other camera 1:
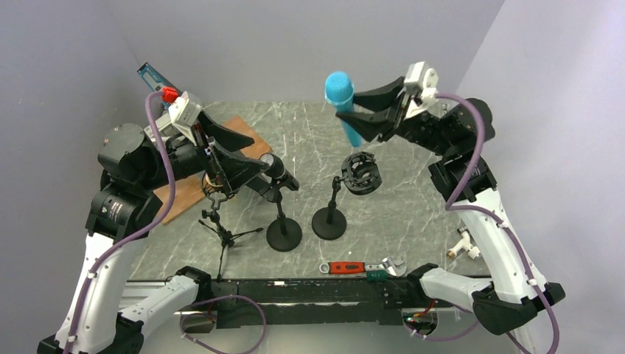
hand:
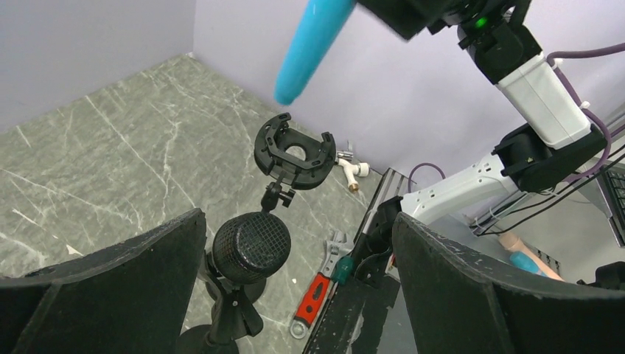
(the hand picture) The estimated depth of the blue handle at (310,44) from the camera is 26.7 centimetres.
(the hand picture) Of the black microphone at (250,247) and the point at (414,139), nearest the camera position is the black microphone at (250,247).
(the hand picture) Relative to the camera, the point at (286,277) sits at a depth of 62.3 centimetres.
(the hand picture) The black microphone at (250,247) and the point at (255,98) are 82.3 centimetres apart.
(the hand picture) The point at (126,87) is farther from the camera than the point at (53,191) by 21.9 centimetres.
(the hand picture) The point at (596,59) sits 61.8 centimetres from the camera.
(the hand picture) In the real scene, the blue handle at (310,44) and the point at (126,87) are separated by 70.9 centimetres, point to point.
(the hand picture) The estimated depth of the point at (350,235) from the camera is 74.5 centimetres.
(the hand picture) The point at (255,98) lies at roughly 94.4 centimetres from the camera.
